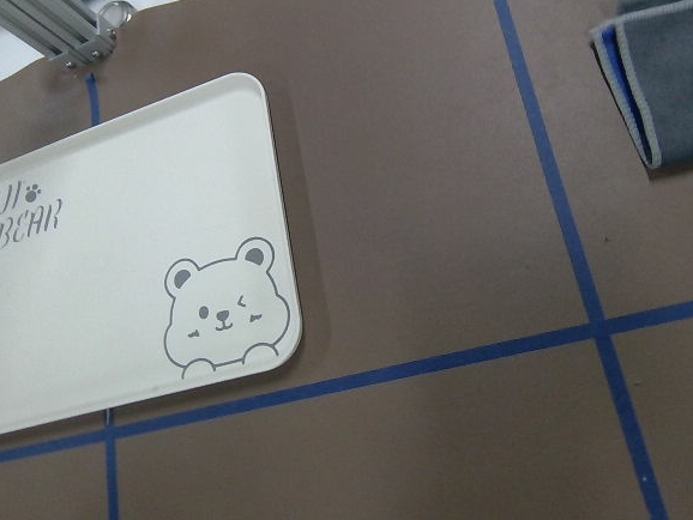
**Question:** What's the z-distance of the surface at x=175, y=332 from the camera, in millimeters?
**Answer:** 465 mm.

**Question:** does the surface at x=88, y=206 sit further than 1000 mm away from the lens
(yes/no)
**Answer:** No.

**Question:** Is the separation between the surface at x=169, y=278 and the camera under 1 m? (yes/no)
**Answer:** Yes.

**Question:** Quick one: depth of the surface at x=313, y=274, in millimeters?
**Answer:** 437 mm.

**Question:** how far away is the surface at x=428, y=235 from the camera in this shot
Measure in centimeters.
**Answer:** 41.2 cm.

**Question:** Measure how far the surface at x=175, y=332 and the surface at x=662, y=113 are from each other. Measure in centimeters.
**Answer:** 39.9 cm.

